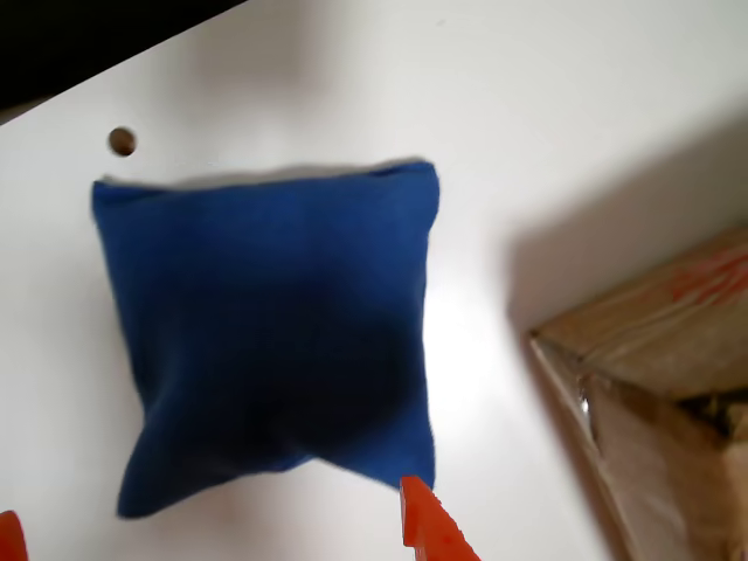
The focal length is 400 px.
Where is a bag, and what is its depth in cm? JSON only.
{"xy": [269, 326], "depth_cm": 11.2}
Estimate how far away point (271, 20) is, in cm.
10.9
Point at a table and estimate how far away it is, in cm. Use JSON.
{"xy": [120, 143], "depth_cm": 11.3}
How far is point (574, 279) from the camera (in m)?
0.124
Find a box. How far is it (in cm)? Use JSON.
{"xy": [656, 339], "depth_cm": 8.6}
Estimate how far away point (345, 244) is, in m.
0.111
